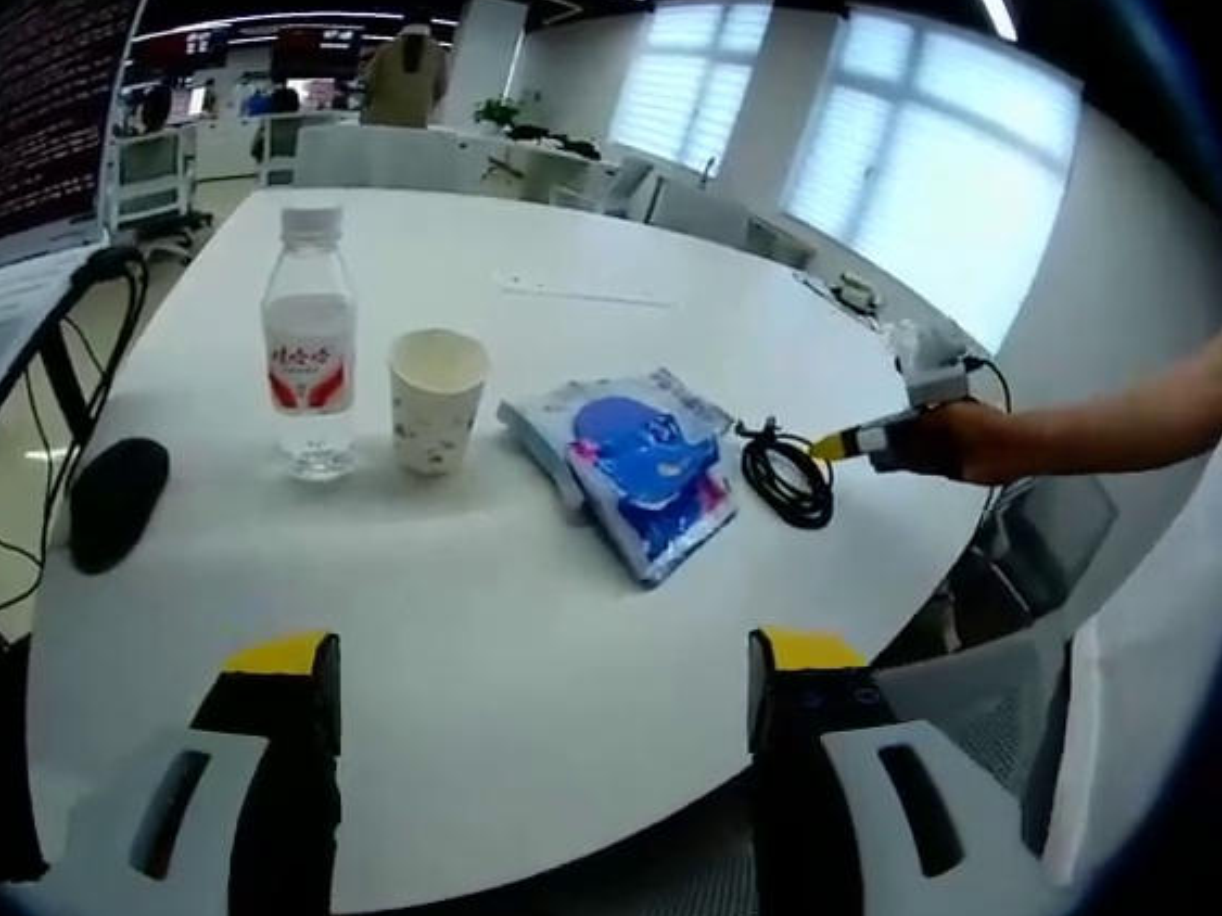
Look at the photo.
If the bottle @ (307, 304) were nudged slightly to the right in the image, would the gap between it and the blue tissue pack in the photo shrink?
yes
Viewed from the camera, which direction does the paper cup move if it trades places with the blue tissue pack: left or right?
right
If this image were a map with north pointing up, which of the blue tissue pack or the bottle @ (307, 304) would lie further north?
the bottle
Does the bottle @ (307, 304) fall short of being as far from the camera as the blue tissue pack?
yes
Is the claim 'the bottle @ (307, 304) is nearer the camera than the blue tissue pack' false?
no
